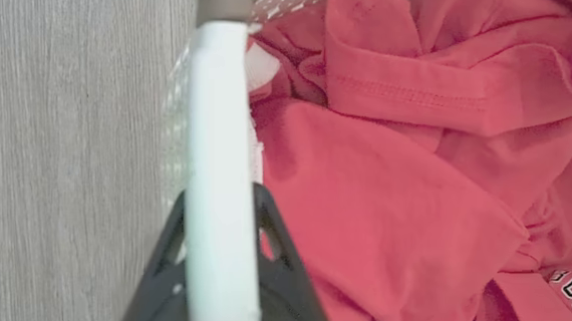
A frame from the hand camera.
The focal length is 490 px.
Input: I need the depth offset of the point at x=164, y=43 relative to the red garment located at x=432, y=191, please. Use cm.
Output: 24.1 centimetres
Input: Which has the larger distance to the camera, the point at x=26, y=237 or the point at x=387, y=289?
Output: The point at x=26, y=237
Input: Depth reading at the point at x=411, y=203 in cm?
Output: 19.2 centimetres
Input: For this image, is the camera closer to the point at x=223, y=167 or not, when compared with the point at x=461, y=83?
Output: Yes
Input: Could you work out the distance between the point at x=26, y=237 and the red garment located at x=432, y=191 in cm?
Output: 34.5 centimetres
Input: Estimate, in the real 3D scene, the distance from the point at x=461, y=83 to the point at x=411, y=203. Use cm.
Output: 5.0 centimetres
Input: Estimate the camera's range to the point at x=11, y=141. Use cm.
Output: 38.6 centimetres
